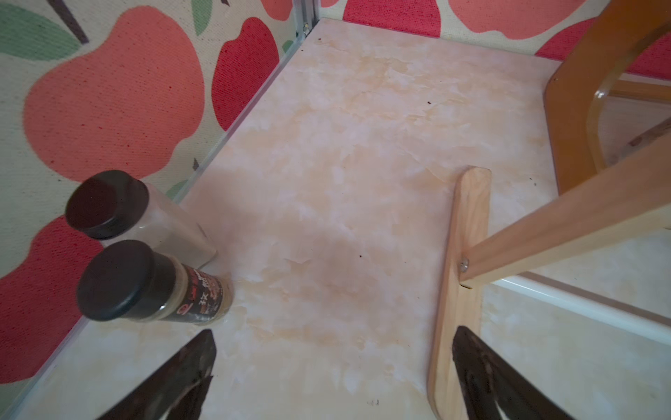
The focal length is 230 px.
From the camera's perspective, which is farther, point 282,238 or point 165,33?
point 165,33

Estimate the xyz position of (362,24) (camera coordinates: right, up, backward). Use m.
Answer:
(0.061, 0.328, -0.452)

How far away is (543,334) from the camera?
0.19 m

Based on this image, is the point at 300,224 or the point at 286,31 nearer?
the point at 300,224

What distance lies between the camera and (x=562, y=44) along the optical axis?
1.168ft

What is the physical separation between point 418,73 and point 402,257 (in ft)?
0.88

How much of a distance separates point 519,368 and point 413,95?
30.2 centimetres

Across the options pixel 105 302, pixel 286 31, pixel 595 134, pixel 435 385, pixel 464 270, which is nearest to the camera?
pixel 105 302

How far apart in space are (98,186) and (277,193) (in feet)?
0.48

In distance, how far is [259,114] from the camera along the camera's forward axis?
0.33 metres

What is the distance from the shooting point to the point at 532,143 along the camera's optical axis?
0.910ft

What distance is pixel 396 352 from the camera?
189mm

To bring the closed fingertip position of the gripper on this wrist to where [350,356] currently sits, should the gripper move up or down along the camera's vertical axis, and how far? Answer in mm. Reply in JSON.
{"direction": "down", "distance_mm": 65}

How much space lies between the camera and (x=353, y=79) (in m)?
0.35

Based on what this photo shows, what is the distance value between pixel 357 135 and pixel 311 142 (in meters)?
0.06

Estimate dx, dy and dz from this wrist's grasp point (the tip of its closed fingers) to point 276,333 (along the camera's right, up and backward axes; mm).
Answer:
(-48, -53, -109)

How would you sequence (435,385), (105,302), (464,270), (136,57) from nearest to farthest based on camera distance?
(105,302), (435,385), (464,270), (136,57)

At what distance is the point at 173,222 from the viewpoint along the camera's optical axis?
0.604ft

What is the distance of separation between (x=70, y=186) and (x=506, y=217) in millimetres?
439

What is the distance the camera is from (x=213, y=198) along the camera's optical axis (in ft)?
0.89

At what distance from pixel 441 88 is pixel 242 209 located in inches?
12.15

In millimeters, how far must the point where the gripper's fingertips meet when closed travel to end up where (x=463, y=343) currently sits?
50

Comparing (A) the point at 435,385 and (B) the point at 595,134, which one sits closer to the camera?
(A) the point at 435,385

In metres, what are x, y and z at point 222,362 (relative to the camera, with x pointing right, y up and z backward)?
(-0.092, -0.123, -0.197)

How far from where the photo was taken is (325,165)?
282 mm

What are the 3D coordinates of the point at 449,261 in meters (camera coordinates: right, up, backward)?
(0.107, -0.047, -0.211)

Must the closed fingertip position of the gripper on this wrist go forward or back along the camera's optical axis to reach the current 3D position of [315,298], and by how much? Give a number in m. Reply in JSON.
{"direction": "forward", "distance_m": 0.119}
